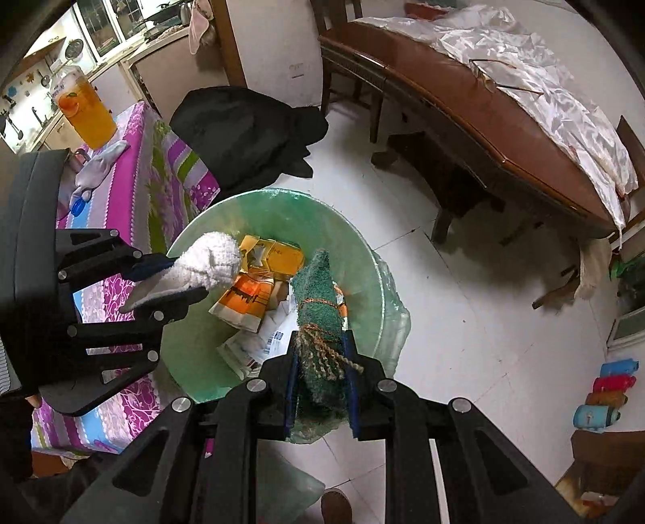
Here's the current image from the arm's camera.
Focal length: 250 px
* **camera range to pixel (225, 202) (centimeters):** 27
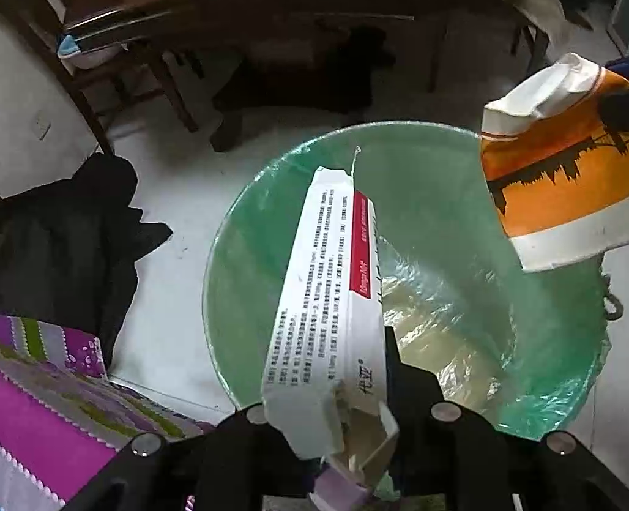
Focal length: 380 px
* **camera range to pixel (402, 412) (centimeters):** 8
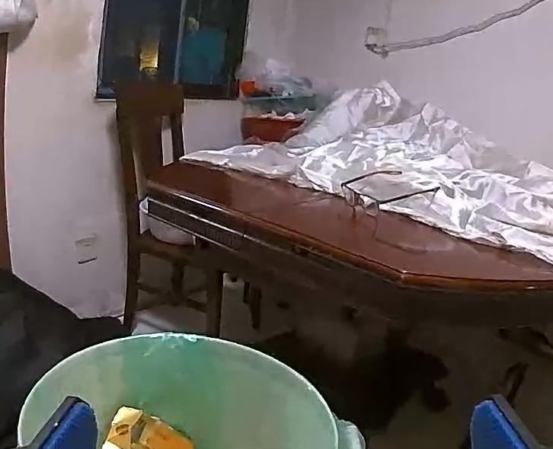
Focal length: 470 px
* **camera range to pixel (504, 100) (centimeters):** 163
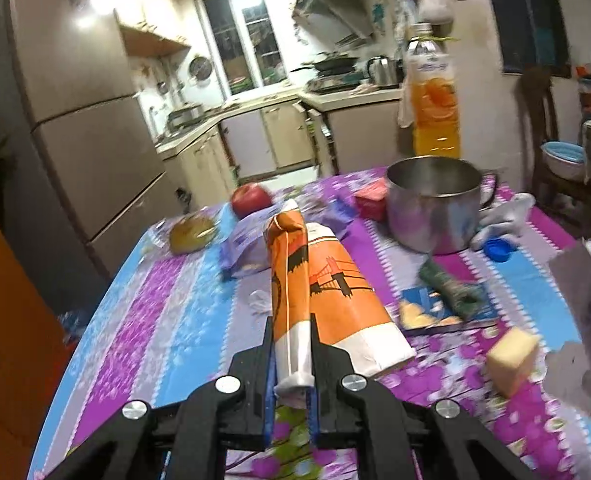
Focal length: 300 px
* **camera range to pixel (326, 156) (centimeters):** 172
